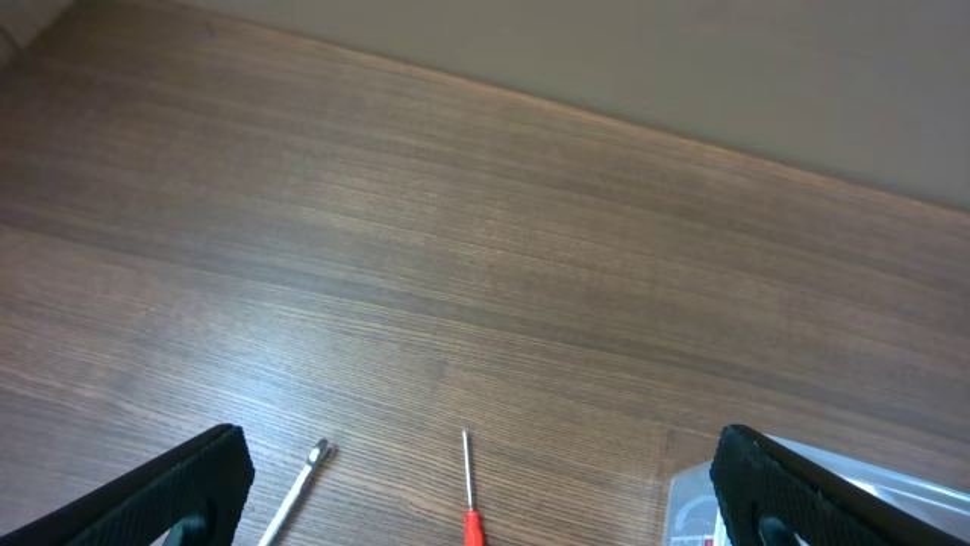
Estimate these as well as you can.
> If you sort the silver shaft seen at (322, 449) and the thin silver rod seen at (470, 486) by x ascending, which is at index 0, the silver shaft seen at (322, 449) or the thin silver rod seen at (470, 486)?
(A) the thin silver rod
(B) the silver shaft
(B) the silver shaft
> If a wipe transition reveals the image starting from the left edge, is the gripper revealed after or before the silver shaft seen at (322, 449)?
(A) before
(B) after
(B) after
